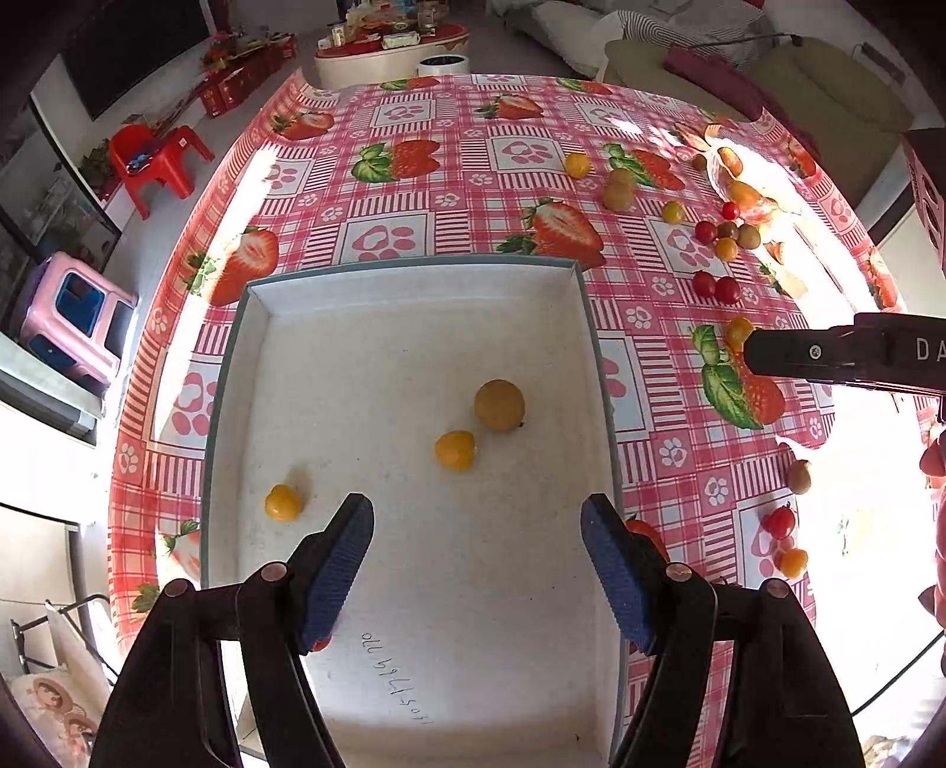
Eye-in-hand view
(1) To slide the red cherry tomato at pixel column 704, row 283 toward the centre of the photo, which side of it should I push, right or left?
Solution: Right.
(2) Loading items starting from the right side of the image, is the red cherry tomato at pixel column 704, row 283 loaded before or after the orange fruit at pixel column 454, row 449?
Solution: Before.
